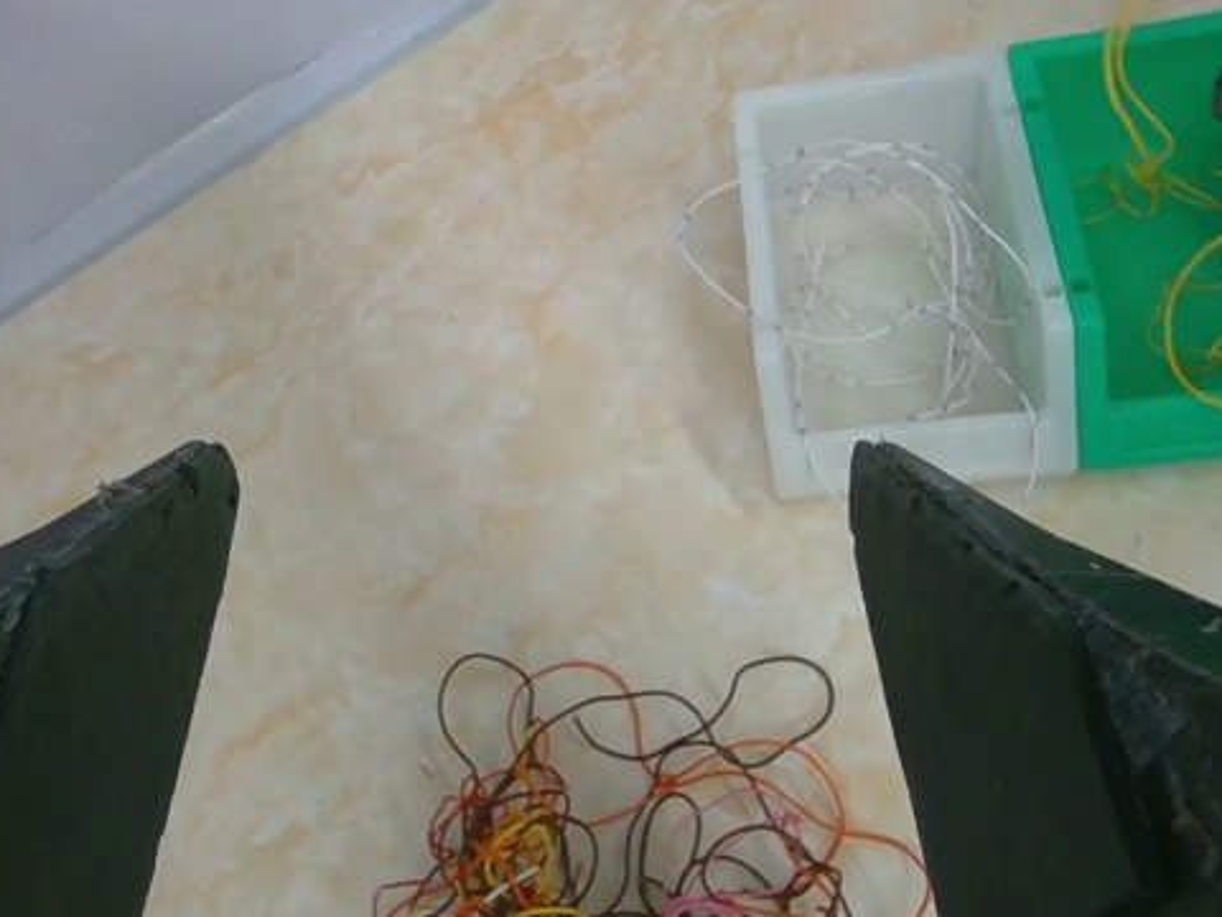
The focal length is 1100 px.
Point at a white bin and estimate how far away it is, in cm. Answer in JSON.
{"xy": [935, 103], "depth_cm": 49.8}
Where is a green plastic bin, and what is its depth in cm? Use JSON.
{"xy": [1123, 250], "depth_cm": 50.3}
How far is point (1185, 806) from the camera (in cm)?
7.1
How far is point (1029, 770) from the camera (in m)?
0.093
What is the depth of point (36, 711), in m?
0.091
